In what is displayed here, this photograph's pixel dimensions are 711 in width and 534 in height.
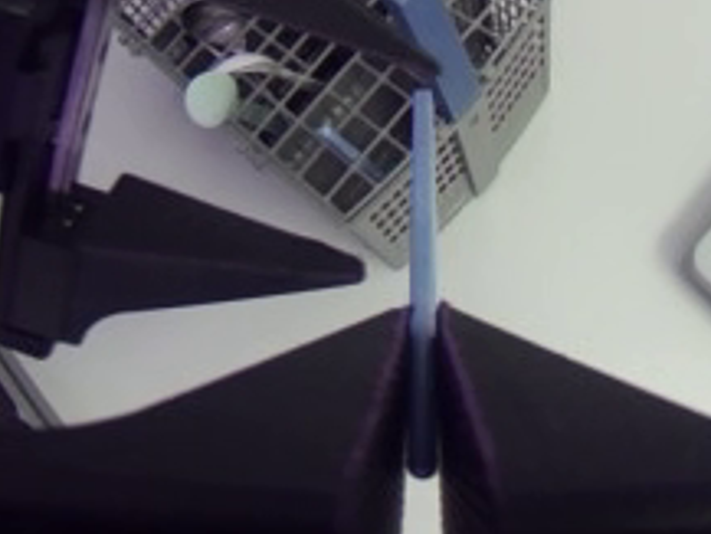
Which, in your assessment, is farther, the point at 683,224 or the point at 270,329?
the point at 270,329

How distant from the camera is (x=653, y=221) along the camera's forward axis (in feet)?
1.298

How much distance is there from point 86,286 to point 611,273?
0.976ft

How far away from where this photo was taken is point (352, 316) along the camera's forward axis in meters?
0.430

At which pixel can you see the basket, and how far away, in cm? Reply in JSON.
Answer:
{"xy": [512, 21], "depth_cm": 31.4}

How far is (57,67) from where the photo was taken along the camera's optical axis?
0.161 metres

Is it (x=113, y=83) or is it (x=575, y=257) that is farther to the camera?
(x=113, y=83)

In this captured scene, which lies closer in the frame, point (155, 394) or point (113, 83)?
point (155, 394)

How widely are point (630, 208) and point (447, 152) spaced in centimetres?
13.2

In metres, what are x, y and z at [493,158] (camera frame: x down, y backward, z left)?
(-0.057, -0.392, -0.074)

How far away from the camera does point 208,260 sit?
0.619 ft

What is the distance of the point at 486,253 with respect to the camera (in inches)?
16.41

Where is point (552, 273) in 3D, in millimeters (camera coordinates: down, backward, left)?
(5, -405, -108)

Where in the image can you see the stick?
[421, 237]

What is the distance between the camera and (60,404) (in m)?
0.468

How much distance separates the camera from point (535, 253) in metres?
0.410

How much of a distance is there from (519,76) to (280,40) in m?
0.119

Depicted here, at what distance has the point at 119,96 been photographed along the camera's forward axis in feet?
1.654

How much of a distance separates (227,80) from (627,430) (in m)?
0.266
